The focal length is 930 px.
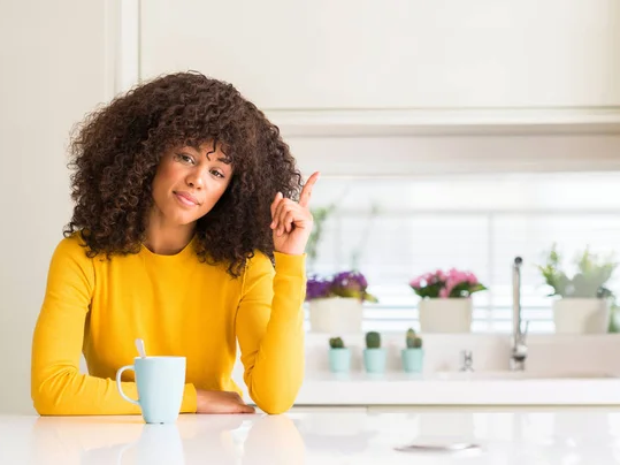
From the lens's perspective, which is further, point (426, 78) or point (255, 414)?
point (426, 78)

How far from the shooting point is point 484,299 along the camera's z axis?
3.45 m

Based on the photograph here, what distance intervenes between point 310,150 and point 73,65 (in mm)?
836

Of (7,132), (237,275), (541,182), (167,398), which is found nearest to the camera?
(167,398)

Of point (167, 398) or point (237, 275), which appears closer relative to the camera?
point (167, 398)

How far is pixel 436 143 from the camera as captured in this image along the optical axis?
3.24m

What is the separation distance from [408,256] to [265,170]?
1572 millimetres

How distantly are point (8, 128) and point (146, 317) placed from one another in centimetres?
131

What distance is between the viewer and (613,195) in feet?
11.4

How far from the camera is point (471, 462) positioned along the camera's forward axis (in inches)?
40.0

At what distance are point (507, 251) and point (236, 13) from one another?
133 cm

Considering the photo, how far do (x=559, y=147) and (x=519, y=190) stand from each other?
0.27 m

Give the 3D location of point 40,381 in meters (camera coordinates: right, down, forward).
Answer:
(-0.49, 0.27, 1.69)

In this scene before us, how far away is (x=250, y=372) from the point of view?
1838 mm

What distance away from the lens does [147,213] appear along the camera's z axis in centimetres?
195

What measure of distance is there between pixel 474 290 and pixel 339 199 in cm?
60

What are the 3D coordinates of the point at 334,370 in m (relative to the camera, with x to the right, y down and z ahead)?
(0.08, 0.45, 3.08)

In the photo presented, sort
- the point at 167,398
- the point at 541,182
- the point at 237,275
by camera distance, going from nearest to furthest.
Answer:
1. the point at 167,398
2. the point at 237,275
3. the point at 541,182

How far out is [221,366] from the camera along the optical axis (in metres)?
1.90

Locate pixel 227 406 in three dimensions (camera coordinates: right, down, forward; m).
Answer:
(-0.15, 0.31, 1.64)

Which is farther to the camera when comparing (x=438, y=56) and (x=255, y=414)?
(x=438, y=56)

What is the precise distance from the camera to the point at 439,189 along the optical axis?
137 inches

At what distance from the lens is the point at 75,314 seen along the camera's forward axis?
5.85 ft
